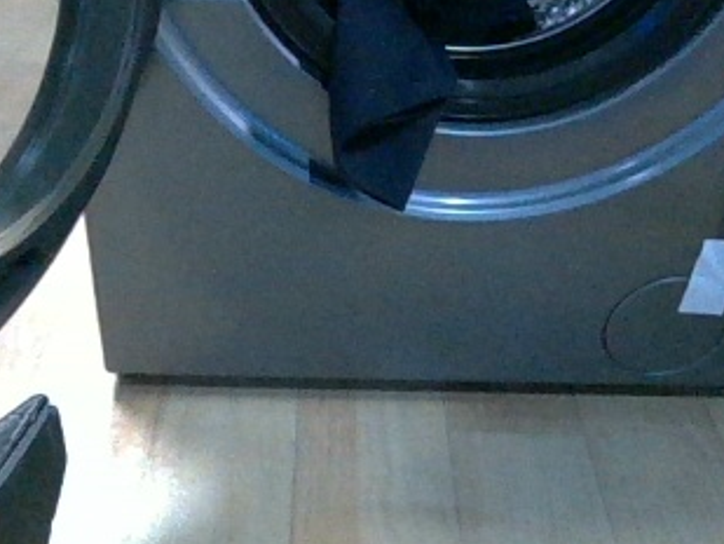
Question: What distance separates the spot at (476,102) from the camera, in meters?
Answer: It's 0.733 m away.

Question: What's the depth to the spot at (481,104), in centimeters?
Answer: Its depth is about 73.5 cm.

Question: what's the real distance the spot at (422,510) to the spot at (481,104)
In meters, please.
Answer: Around 0.346 m.

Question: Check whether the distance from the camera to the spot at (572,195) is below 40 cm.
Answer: No.

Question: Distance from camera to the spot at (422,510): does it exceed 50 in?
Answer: No.

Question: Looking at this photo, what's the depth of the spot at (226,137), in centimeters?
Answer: Maybe 73.2 cm.

